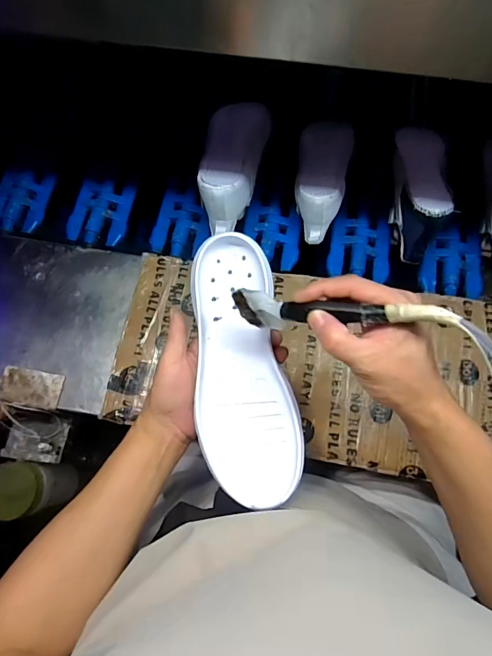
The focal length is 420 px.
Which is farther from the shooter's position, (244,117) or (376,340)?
(244,117)

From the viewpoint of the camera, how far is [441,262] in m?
0.64

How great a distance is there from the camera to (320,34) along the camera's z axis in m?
0.57

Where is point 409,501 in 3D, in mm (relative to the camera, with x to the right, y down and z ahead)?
(222, 236, 566)

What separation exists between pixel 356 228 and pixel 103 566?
0.55 meters

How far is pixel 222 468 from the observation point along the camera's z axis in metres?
0.39

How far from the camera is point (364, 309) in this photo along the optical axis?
30.9 cm

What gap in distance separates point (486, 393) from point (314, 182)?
1.198 feet

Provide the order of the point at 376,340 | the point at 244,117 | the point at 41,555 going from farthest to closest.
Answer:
the point at 244,117 > the point at 41,555 > the point at 376,340

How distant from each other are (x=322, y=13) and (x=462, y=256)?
15.69 inches

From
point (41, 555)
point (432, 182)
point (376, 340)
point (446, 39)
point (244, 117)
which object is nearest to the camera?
point (376, 340)

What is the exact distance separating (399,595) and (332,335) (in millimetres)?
175

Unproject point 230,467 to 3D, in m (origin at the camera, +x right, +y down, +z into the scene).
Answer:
(-0.014, 0.131, 0.391)

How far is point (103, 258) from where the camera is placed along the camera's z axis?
621mm

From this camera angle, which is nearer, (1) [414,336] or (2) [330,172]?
(1) [414,336]

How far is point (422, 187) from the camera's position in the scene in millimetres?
579

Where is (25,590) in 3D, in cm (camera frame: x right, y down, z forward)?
(-19.1, 22.8, 36.1)

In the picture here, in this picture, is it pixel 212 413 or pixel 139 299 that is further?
pixel 139 299

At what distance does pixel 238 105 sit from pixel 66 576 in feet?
2.21

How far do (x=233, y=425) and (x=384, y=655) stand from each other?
0.746 ft

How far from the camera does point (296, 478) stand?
1.249 feet

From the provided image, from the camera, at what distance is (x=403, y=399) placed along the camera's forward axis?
31.3cm

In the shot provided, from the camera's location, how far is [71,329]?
59.0 cm
